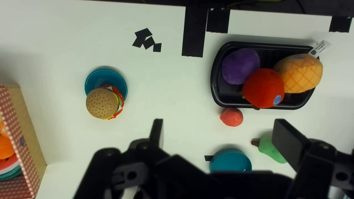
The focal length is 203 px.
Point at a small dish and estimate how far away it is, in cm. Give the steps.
Position in the image: (106, 76)
Edge pixels: (85, 80), (126, 85)
Apparent size = √((126 − 85)² + (85 − 80)²) = 41 px
Physical size ≈ 9.8 cm
Distance from the camera = focal length × physical size ÷ apparent size = 203 × 9.8 ÷ 41 = 48.5 cm
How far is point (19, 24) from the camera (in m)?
0.44
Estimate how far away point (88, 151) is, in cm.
53.5
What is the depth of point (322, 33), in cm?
47.7
